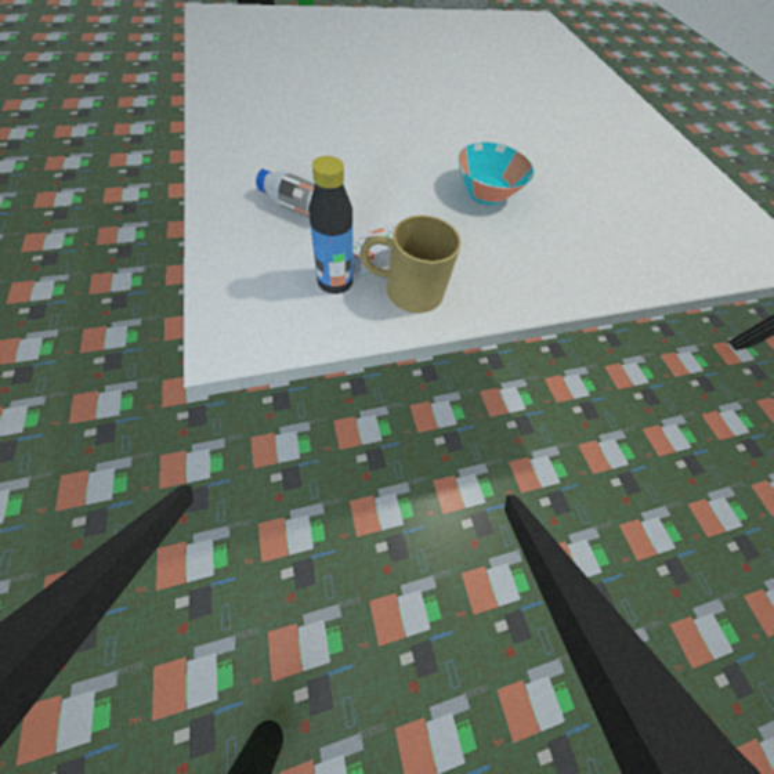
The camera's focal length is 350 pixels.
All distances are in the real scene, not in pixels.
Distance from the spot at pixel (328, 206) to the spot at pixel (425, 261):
0.11 meters
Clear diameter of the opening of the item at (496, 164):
0.12 meters
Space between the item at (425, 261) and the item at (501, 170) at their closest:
0.15 meters
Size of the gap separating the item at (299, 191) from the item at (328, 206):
0.08 meters
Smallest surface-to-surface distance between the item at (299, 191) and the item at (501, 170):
0.20 meters
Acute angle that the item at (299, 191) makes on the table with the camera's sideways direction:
26 deg
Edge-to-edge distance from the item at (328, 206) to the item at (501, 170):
0.23 meters
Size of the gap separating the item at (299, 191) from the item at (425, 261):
0.11 meters
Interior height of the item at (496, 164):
0.04 meters
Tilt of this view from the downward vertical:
28 deg
